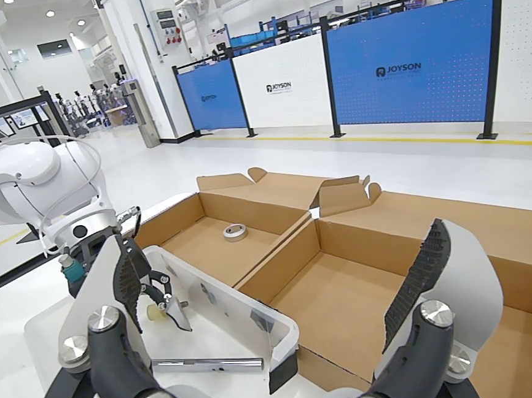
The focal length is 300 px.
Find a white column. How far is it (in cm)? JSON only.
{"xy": [128, 5], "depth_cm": 346.1}
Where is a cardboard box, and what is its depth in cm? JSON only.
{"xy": [335, 277], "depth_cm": 45.7}
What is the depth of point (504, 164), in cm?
197.2
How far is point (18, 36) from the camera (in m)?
4.41
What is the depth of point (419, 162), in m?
2.26
